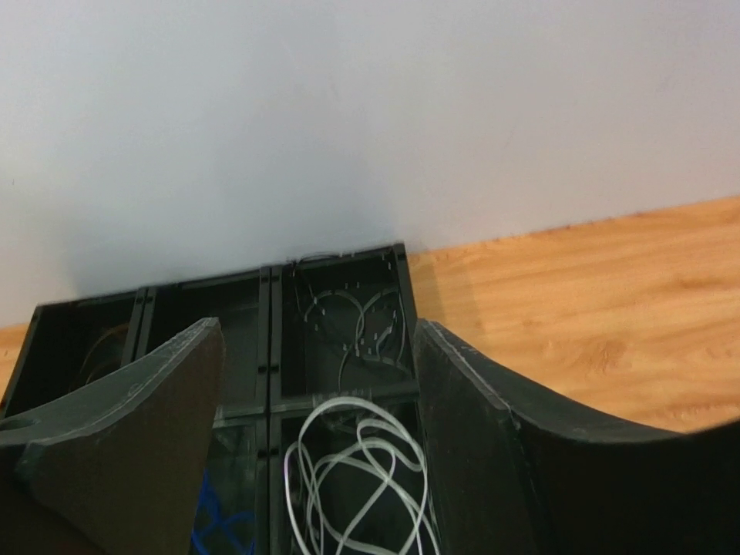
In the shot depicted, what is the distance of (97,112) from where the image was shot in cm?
34.3

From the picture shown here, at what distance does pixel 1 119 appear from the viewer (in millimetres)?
335

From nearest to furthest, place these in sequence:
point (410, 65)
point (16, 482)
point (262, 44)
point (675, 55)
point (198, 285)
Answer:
point (16, 482) < point (262, 44) < point (410, 65) < point (675, 55) < point (198, 285)

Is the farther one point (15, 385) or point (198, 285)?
point (198, 285)

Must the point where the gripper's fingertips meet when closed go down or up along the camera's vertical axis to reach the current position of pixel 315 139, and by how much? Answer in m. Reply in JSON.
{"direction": "up", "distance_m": 0.127}

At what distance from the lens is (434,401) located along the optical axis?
124mm

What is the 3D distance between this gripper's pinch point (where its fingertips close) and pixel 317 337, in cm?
34.2

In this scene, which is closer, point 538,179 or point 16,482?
point 16,482

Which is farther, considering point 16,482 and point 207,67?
point 207,67

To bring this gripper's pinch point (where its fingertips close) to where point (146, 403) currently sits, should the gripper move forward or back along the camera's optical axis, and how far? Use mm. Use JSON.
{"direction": "back", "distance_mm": 67}

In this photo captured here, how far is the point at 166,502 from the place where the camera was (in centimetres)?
9.1

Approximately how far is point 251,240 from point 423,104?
0.209 m

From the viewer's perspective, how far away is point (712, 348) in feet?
1.442

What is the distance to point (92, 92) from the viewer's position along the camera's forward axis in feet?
1.082

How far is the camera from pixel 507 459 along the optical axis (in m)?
0.076

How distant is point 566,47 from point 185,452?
1.209ft

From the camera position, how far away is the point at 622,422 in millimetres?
77

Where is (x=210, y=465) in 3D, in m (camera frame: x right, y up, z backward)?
(-0.142, -0.167, -0.428)

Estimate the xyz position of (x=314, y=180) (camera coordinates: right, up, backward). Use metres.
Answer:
(-0.050, 0.084, -0.429)

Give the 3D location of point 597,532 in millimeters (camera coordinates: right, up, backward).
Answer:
(26, -29, -59)

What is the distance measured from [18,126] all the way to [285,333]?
25.8cm

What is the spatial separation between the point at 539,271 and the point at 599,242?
0.221 feet

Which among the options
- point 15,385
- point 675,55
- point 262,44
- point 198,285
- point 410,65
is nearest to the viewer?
point 262,44

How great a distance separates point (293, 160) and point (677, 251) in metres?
0.369

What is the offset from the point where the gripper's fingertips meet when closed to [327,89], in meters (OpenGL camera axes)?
(-0.016, 0.153, -0.209)

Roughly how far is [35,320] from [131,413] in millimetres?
470

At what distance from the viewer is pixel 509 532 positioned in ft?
0.250
